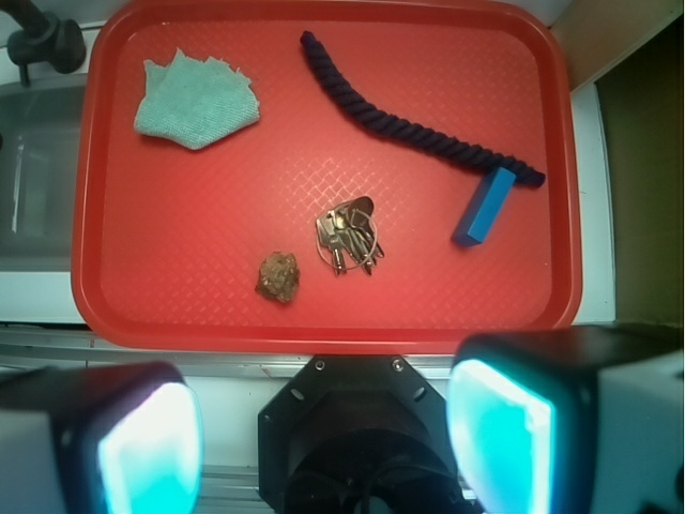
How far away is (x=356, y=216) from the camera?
0.277 m

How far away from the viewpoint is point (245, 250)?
28.5 centimetres

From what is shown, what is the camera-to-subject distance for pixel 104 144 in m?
0.287

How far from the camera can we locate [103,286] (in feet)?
0.922

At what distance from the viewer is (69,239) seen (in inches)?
11.22

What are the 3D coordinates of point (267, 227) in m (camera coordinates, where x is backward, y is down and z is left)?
(-0.286, -0.028, 0.047)

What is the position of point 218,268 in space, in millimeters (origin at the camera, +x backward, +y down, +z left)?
(-284, 5, 86)

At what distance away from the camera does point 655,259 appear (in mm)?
258

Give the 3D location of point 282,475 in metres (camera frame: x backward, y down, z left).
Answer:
(-0.253, 0.157, 0.032)

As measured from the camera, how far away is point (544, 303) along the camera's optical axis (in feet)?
0.945

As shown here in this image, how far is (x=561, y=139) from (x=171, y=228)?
1.093 ft

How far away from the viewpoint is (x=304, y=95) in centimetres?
29.6

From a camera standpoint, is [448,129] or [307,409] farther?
[448,129]

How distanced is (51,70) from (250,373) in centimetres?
32.6

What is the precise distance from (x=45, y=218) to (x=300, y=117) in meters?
0.234

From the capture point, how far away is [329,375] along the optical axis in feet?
0.880

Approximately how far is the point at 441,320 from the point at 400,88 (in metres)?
0.200

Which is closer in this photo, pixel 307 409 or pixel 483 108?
pixel 307 409

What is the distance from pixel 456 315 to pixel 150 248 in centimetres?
25.5

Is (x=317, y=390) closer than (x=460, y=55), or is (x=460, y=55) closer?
(x=317, y=390)

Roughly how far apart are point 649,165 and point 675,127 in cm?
3.7
